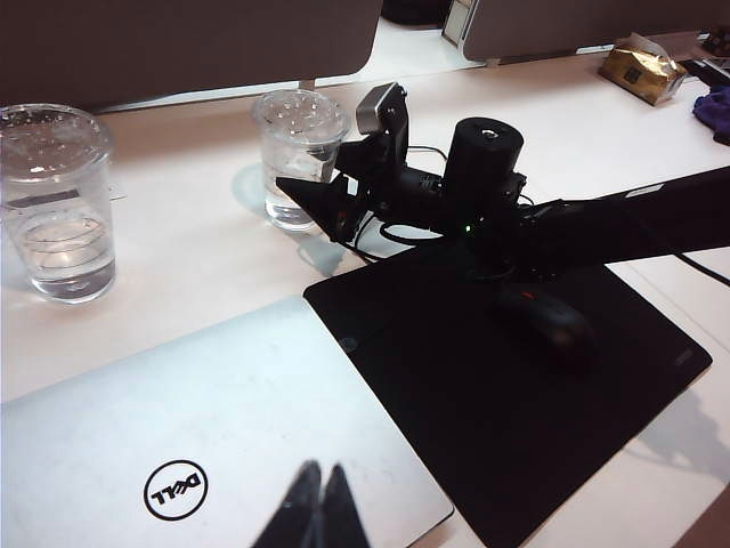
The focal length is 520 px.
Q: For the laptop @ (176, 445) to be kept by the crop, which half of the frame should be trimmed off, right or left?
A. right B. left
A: A
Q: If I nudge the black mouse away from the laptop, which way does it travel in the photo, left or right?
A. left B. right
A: B
